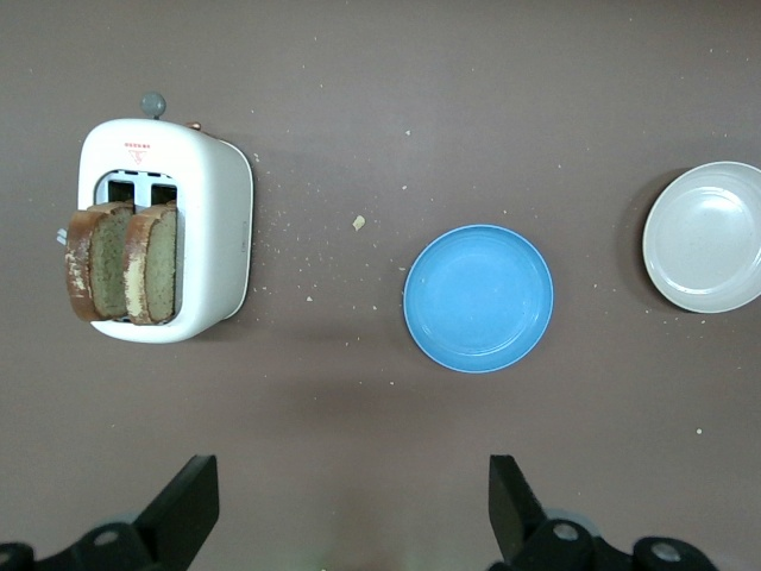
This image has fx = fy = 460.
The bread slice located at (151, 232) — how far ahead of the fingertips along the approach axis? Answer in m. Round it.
Around 0.23 meters to go.
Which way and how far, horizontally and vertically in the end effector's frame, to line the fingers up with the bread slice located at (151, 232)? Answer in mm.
Shift 188 millimeters to the left and 92 millimeters up.
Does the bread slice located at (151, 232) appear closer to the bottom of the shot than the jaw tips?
No.
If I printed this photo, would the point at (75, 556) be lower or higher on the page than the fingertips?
In the photo, the point at (75, 556) appears lower than the fingertips.
